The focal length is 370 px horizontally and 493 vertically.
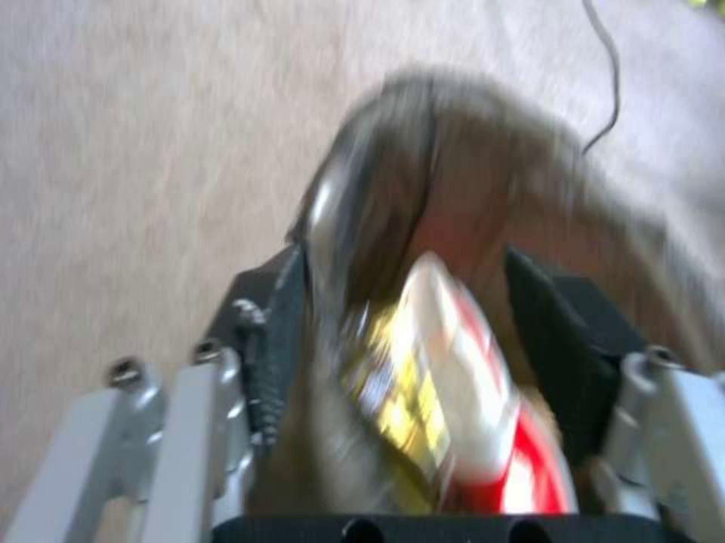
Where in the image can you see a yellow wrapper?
(397,384)

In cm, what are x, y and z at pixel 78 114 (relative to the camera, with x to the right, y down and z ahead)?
(-33.3, -14.3, 43.0)

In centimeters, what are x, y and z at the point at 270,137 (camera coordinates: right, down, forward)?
(-12.5, -14.4, 51.3)

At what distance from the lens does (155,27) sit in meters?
0.518

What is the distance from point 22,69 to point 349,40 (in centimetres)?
45.8

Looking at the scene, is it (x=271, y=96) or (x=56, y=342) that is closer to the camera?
(x=56, y=342)

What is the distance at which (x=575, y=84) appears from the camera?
0.904 meters

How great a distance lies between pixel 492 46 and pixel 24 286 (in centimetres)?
87.5

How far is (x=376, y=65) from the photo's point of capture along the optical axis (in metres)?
0.655

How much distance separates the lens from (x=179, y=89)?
19.36 inches

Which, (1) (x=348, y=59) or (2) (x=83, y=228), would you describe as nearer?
(2) (x=83, y=228)

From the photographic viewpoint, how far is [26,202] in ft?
1.236

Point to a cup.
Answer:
(484, 393)

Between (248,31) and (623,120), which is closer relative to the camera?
(248,31)

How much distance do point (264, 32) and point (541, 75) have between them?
0.642 metres

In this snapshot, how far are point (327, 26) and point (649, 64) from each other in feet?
3.559

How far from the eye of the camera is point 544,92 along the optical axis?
0.832 metres

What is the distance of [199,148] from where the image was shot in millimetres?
468

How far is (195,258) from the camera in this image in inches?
16.32
